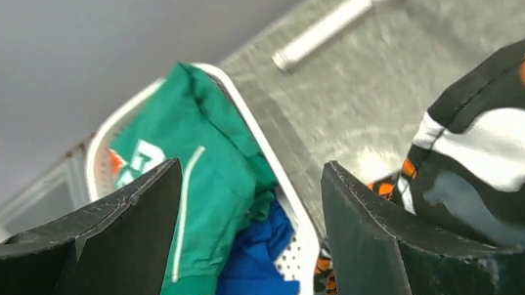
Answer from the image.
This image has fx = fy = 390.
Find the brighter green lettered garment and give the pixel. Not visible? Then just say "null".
(191, 181)
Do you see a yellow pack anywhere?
Nope
